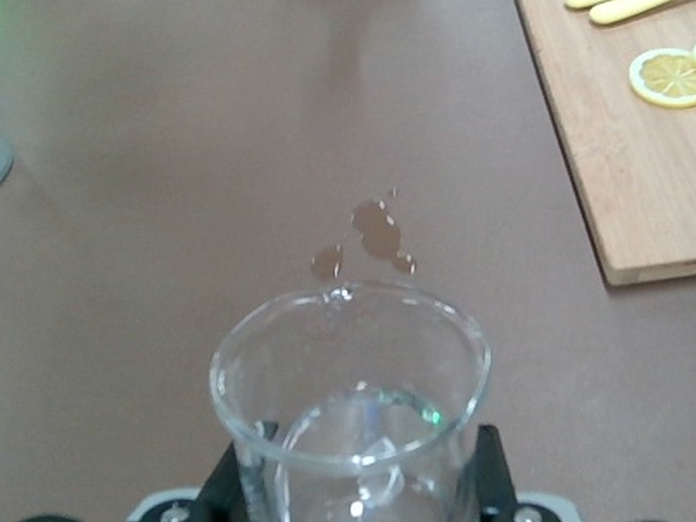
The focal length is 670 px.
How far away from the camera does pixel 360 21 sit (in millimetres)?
570

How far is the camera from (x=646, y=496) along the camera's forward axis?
0.29 meters

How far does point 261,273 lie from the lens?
42.3cm

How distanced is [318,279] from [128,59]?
0.33m

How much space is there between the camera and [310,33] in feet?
1.88

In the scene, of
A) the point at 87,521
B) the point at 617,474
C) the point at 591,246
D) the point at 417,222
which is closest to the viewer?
the point at 617,474

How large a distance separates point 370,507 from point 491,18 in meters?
0.49

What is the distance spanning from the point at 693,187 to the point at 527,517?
315mm

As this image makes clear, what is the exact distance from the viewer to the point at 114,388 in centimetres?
39.7

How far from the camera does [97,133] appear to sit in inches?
21.56

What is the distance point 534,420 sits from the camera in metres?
0.33

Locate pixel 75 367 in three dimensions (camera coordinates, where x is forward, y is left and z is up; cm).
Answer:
(41.1, 15.8, -6.1)

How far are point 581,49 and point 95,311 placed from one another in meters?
0.37

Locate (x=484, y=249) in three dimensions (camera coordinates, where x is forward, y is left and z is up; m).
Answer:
(0.396, -0.082, 0.007)

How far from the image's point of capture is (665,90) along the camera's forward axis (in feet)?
1.35

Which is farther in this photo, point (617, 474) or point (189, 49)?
point (189, 49)

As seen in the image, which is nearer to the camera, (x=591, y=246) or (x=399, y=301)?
(x=399, y=301)

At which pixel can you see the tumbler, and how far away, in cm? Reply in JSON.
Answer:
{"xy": [349, 464], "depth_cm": 11.3}
